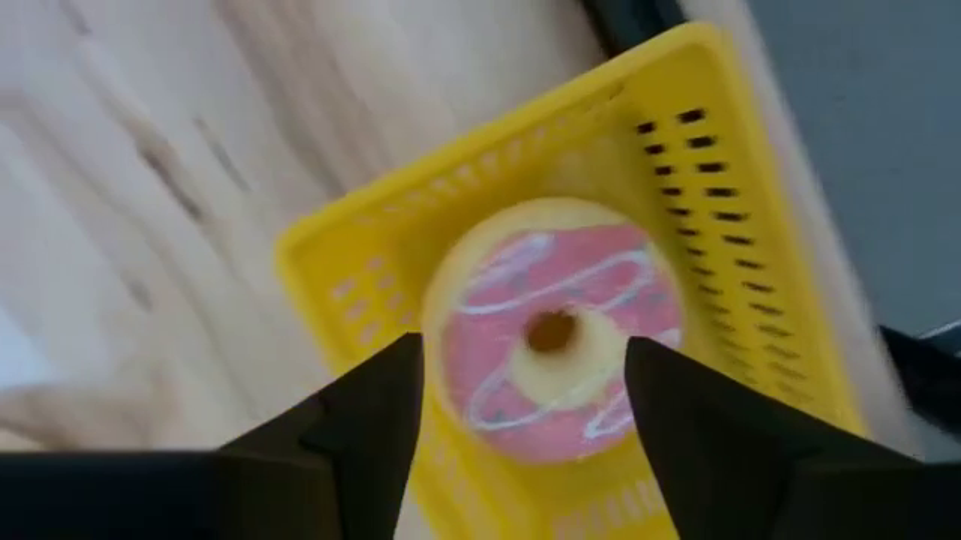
You're looking through the wrist camera. How would you move to aim straight at the pink-iced doughnut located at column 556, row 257?
Right 1.1 centimetres, up 1.1 centimetres
You're looking through the wrist camera. How would you move to aim straight at the yellow basket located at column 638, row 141?
A) left 4.0 centimetres, down 4.1 centimetres
B) right 4.0 centimetres, up 4.1 centimetres
C) left 4.0 centimetres, up 4.1 centimetres
D) right 4.0 centimetres, down 4.1 centimetres
B
You're looking through the wrist camera. How would you move to aim straight at the pink donut?
A) right 2.1 centimetres, up 0.8 centimetres
B) left 2.1 centimetres, up 0.8 centimetres
A
How far forward must the end effector still travel before its fingertips draw even with the yellow basket?
A) 27.7 centimetres
B) 6.4 centimetres
C) 13.3 centimetres
D) 57.4 centimetres
B
